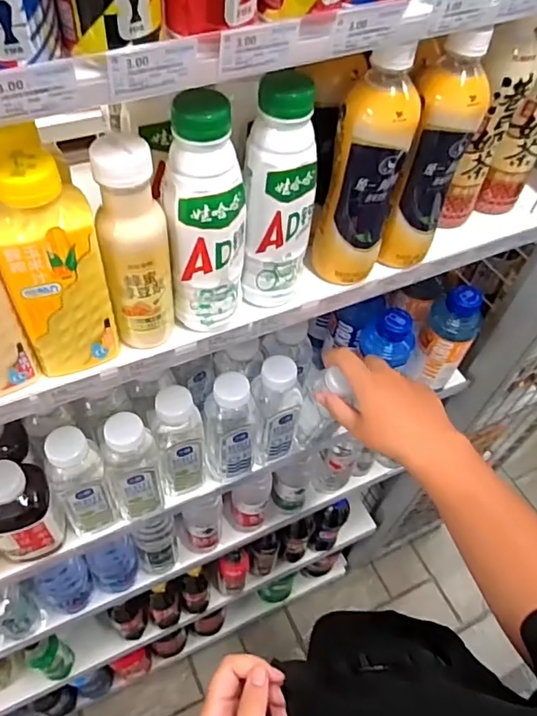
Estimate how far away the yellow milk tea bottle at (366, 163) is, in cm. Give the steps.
Opposite edges: (398, 45), (338, 285)
Physical size ≈ 21.4 cm
Size in the image = √((398 − 338)² + (285 − 45)²) = 247 px
Focal length ≈ 540 px
Distance from the camera = focal length × physical size / size in the image = 540 × 21.4 / 247 = 46.8 cm
